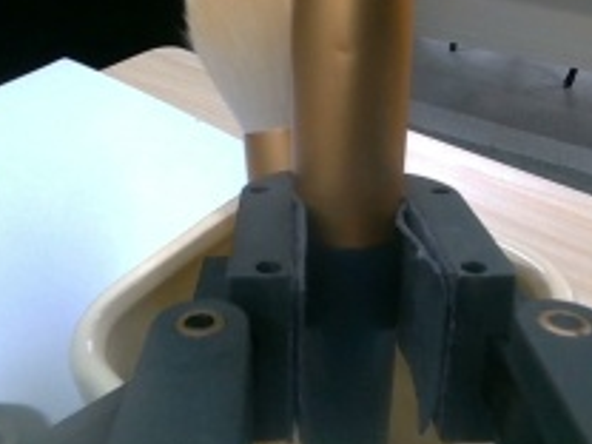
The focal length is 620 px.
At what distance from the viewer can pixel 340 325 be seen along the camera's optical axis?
3.58 inches

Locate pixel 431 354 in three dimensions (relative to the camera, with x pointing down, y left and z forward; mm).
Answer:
(17, -17, 80)

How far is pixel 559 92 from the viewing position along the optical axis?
1738mm

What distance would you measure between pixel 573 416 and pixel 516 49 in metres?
1.483

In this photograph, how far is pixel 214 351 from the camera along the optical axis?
0.065 meters

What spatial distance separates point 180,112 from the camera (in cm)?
42.5

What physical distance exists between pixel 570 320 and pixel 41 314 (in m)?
0.262

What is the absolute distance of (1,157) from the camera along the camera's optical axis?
1.322ft

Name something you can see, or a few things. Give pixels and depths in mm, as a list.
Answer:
- makeup brush (351, 61): 75 mm

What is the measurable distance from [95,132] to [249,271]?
1.220ft

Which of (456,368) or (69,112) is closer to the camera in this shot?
(456,368)

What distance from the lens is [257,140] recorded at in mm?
105

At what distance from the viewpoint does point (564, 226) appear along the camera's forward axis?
32.8 centimetres

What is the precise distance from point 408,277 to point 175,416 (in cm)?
4.4

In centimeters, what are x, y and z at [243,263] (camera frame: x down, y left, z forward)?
(0.5, 0.6, 7.5)

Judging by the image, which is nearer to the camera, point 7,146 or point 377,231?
point 377,231

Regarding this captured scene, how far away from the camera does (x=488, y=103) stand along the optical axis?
68.79 inches

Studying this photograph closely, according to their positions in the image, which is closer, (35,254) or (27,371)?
(27,371)
